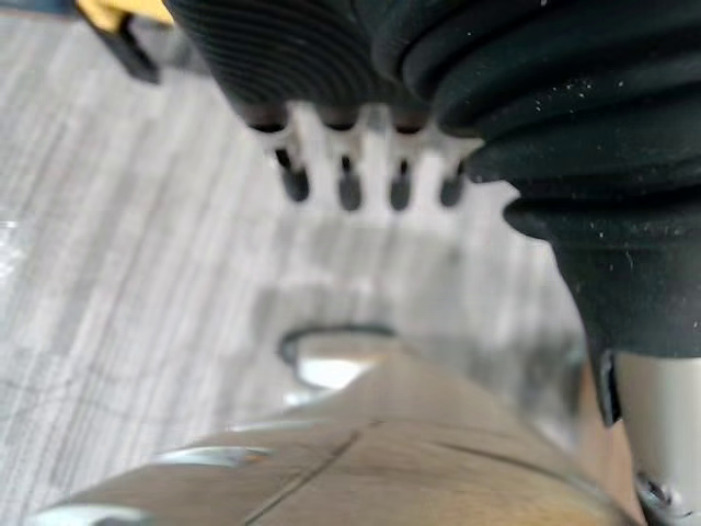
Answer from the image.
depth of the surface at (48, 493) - 44cm
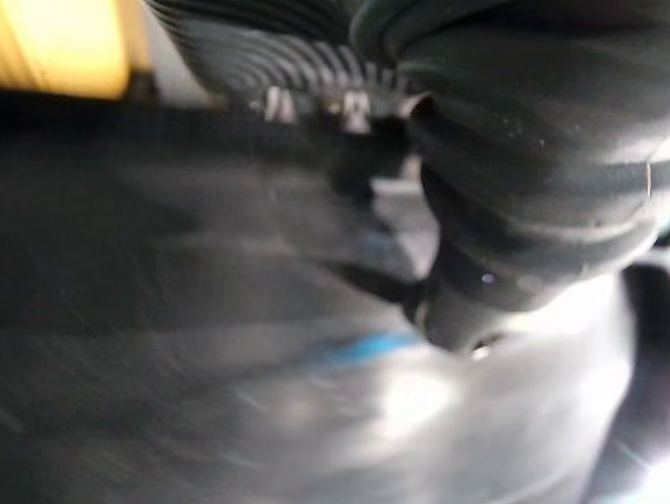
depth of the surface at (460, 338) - 11cm
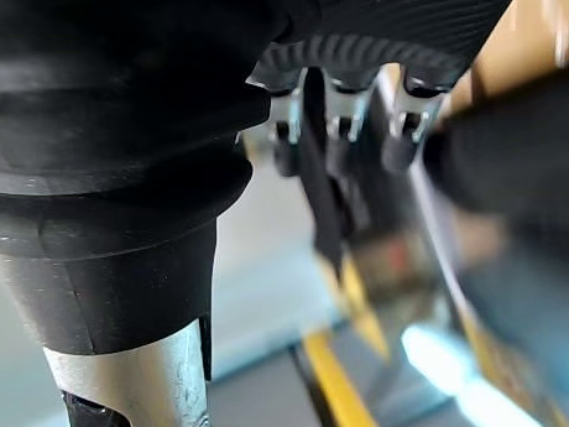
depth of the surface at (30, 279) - 7cm
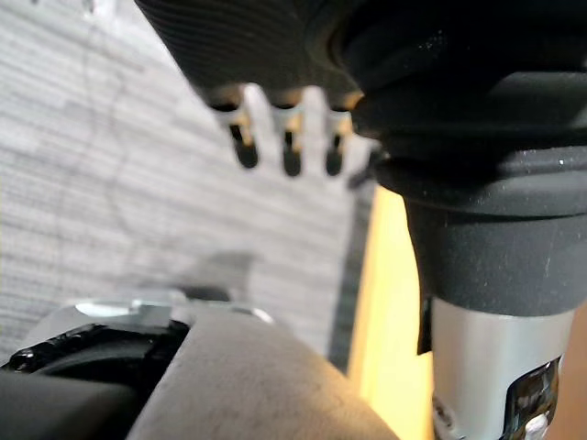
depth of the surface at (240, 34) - 7cm
